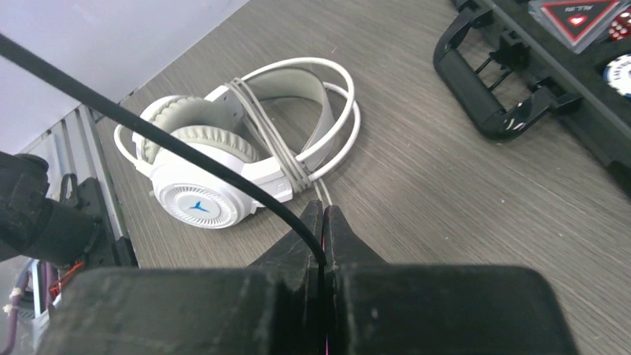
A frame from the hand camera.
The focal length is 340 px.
Compared with the ear cup located at (209,135), the jaws are further to the right in the image.
direction to move the black case located at (614,123) to reach the ear cup located at (209,135), left or right: left
